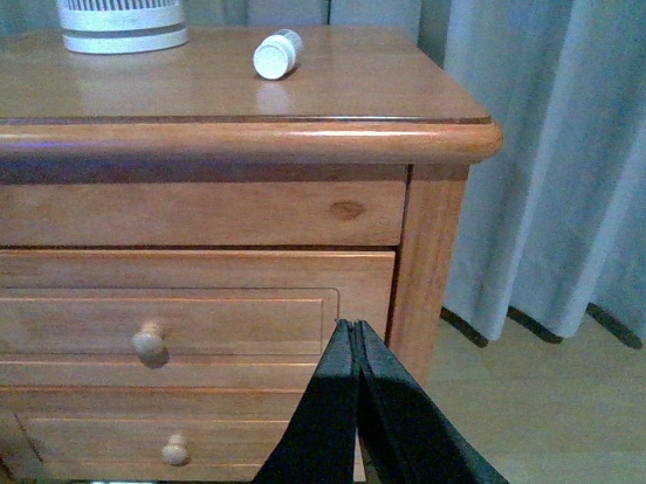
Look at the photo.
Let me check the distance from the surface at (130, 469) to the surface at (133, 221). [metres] About 0.306 m, straight-line.
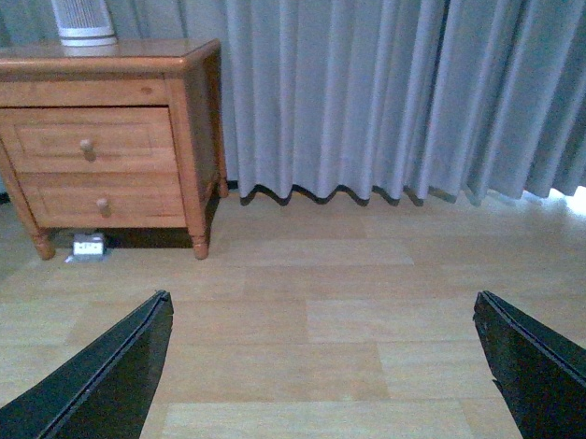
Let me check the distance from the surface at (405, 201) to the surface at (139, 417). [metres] About 1.288 m, straight-line.
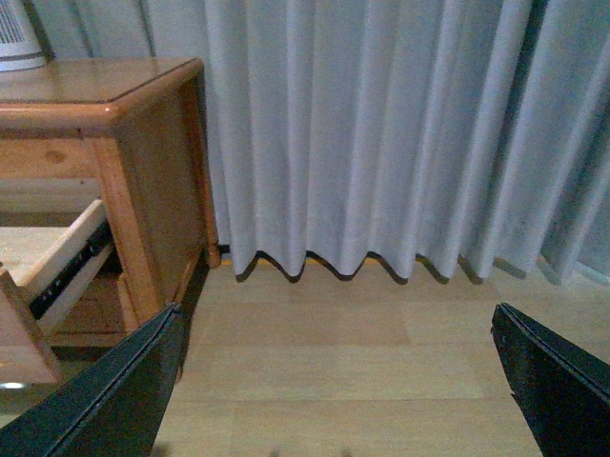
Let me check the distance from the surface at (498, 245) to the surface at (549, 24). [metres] About 0.477 m, straight-line.
